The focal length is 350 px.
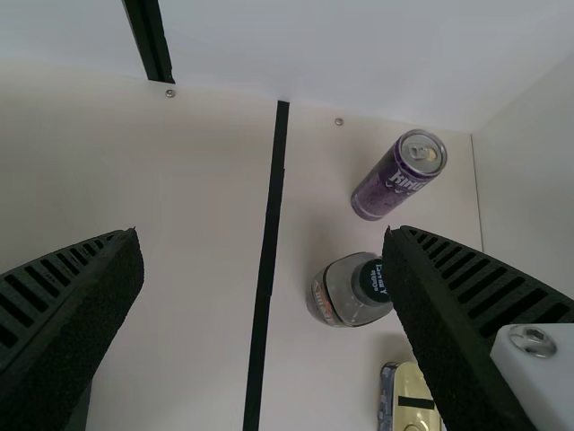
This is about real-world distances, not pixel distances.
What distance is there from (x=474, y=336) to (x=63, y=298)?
0.286ft

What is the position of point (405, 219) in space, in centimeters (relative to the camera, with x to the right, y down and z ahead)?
(17.0, 0.7, 50.7)

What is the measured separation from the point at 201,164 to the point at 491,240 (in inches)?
16.69

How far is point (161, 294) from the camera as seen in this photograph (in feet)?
1.39

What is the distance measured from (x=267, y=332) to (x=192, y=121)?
309mm

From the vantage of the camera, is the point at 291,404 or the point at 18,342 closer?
the point at 18,342

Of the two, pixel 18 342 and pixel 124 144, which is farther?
pixel 124 144

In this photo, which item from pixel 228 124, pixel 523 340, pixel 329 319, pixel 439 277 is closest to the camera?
pixel 523 340

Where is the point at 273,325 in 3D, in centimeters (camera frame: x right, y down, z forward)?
(-1.7, 13.5, 43.2)

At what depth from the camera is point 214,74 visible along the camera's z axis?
1.638 feet

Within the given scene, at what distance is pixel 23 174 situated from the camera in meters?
0.45

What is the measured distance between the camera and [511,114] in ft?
1.62

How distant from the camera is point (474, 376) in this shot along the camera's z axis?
6.0cm

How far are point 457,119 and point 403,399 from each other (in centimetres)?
41.0

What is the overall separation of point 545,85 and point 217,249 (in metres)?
0.47

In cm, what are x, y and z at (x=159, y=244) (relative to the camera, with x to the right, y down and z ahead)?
(-16.2, 3.7, 44.3)

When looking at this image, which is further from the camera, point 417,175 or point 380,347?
point 380,347

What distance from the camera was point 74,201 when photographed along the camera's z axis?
0.44 meters

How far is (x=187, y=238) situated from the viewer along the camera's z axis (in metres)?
0.45

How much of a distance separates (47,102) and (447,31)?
1.724 ft

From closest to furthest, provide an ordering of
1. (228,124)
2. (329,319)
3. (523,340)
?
(523,340)
(329,319)
(228,124)

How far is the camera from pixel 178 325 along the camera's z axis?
415 millimetres

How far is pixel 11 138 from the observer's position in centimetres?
45.9
